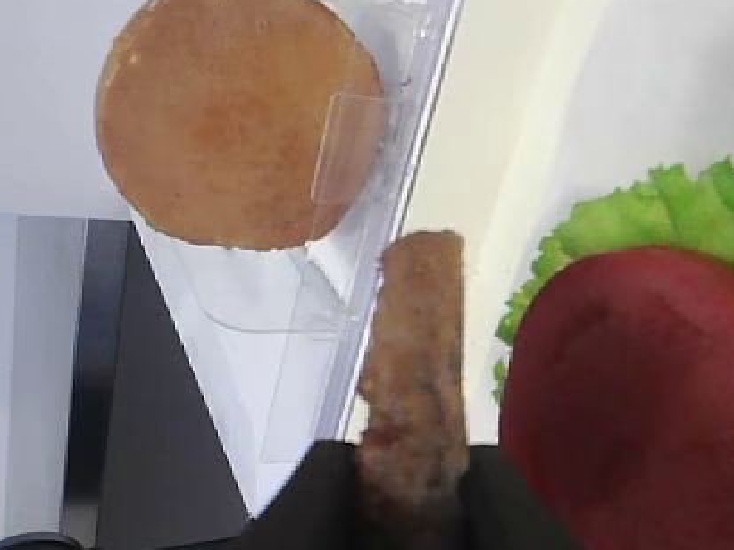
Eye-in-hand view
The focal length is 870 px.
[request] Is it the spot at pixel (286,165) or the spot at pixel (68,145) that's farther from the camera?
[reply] the spot at pixel (68,145)
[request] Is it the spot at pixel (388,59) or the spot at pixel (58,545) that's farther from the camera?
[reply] the spot at pixel (58,545)
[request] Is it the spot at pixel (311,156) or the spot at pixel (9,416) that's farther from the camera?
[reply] the spot at pixel (9,416)
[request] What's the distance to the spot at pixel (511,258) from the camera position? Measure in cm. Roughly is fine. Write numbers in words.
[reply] twenty-five centimetres
